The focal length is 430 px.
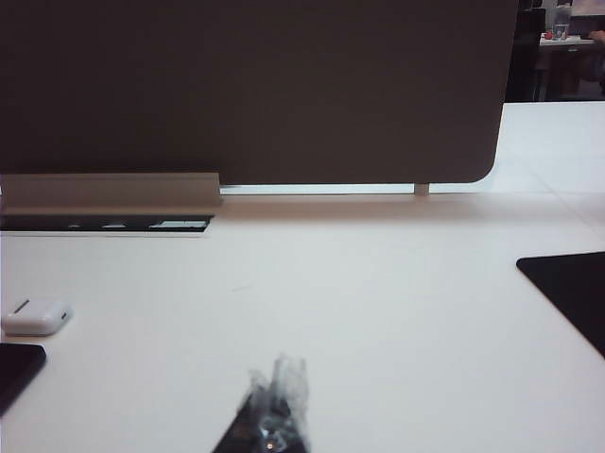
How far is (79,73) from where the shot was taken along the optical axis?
2.140 feet

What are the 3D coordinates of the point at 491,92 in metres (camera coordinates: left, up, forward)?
(-0.261, 0.190, 0.617)

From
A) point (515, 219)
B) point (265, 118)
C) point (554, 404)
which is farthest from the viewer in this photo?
point (265, 118)

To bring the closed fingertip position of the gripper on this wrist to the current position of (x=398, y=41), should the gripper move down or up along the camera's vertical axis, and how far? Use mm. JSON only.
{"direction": "up", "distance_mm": 290}

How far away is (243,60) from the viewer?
624 millimetres

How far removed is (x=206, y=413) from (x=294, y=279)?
192 millimetres

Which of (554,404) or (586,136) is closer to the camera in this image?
(554,404)

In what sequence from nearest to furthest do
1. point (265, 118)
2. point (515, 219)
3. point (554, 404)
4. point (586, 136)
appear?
point (554, 404) → point (515, 219) → point (265, 118) → point (586, 136)

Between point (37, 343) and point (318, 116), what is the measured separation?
1.502 ft

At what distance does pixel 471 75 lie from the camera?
609mm

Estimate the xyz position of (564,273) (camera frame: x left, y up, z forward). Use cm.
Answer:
(-28.5, -5.3, 47.9)

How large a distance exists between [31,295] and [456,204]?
58.2cm

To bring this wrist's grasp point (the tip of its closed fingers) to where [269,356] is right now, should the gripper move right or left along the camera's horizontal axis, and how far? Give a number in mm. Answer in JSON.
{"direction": "left", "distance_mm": 25}

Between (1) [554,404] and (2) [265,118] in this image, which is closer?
(1) [554,404]

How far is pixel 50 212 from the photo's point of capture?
0.706 metres

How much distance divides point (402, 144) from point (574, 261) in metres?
0.284

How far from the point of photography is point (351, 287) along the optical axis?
18.63 inches

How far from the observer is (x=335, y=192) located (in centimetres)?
73.7

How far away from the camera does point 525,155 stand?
876 millimetres

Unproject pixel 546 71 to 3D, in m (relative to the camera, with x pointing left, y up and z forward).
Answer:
(-1.668, 1.076, 3.014)

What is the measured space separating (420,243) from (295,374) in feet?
0.892

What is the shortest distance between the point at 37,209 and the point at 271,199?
1.272 feet

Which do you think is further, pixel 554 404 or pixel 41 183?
pixel 41 183

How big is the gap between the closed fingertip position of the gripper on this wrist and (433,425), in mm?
261

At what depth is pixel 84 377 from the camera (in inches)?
14.48

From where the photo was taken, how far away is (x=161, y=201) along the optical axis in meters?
0.692

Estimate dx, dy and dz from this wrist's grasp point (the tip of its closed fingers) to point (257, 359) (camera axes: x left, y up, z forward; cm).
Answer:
(3.5, -8.1, 28.4)
